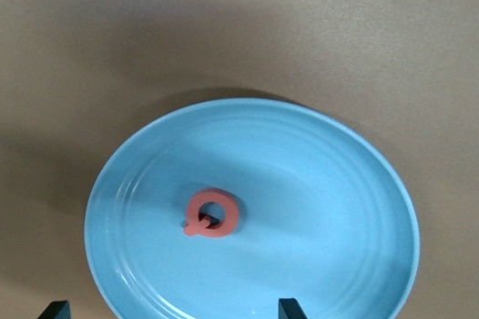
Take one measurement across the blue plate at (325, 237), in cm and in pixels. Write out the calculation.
Physical size: about 19.2 cm
Opposite edges: (101, 292), (400, 180)
Size in the image = sqrt((400 - 101)^2 + (292 - 180)^2) = 319 px
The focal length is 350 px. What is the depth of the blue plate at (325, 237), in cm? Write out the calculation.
Distance = focal length * physical size / size in the image = 350 * 19.2 / 319 = 21.1 cm
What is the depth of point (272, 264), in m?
0.231
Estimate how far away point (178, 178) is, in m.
0.217
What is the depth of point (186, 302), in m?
0.250
